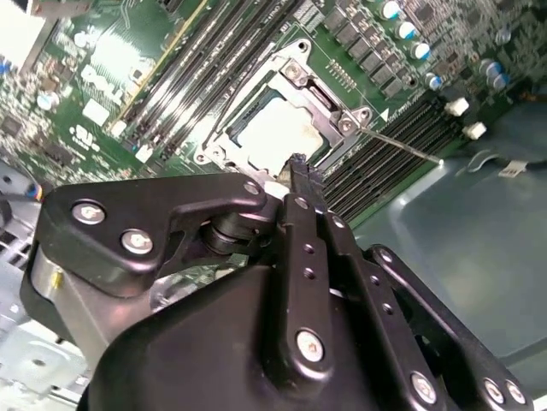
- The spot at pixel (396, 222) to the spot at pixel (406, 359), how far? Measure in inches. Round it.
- 7 inches.
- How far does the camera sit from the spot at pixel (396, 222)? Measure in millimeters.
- 230 millimeters.
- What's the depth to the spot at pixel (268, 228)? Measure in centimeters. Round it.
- 11 centimeters.
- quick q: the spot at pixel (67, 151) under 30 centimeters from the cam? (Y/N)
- Y.
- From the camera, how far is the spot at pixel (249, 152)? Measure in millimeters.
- 216 millimeters.
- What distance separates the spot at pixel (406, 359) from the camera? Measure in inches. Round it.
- 3 inches.
